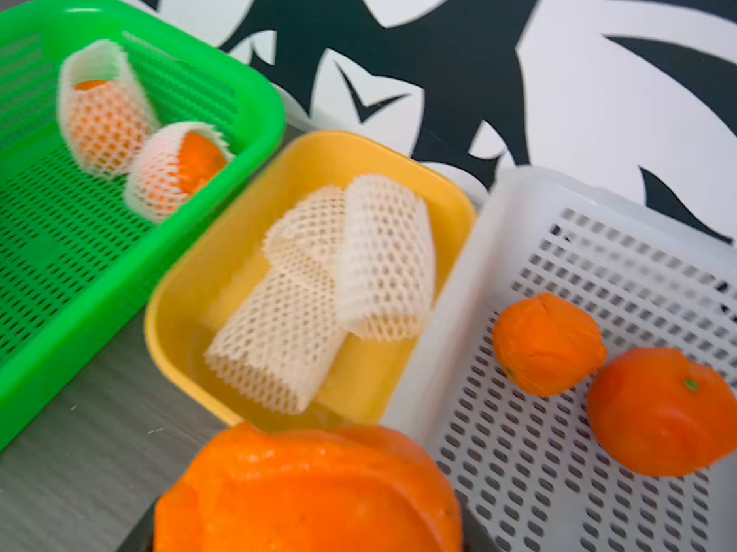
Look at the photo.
Operator: For this image, is the bare bumpy-skinned orange at pixel [310, 541] less than 1 inch away from the camera?
a: No b: Yes
Robot: a
Operator: How far away from the viewer does the white perforated plastic basket at pixel [462, 304] sit?
a: 94 inches b: 10 inches c: 21 inches d: 44 inches
Robot: b
Operator: How far does the yellow plastic tub at pixel [223, 269] lie from the point of view of this shot?
a: 13 inches b: 8 inches
Robot: a
Operator: which one closer to camera, the spot at pixel [485, 79] or the green perforated plastic basket at pixel [13, 309]?
a: the spot at pixel [485, 79] b: the green perforated plastic basket at pixel [13, 309]
Robot: b
Operator: How do the spot at pixel [444, 115] and the spot at pixel [649, 91] compare, which is closer to the camera?
a: the spot at pixel [649, 91] b: the spot at pixel [444, 115]
Robot: a
